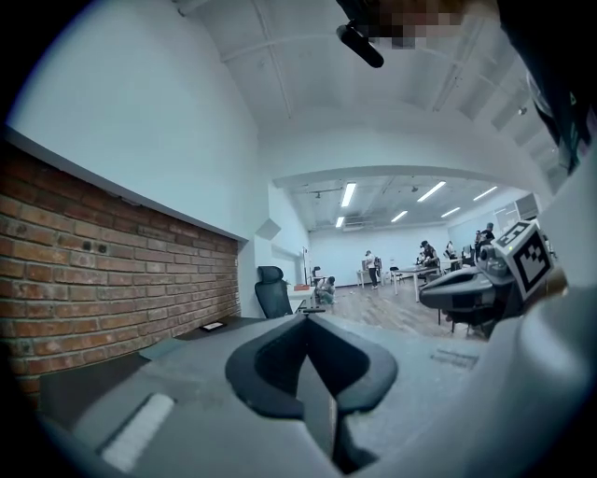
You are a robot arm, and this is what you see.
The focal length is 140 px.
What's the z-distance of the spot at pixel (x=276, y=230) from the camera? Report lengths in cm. About 161.1 cm.
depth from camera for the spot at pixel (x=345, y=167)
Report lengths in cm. Looks like 139.4 cm.
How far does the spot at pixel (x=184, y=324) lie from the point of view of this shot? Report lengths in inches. Estimated at 23.8 in.
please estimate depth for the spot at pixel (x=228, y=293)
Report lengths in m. It's about 1.070 m away.
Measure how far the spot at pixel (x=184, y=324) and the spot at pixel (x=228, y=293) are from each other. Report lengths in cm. My estimate is 47.2 cm.
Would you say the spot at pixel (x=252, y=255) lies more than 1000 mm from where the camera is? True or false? True.
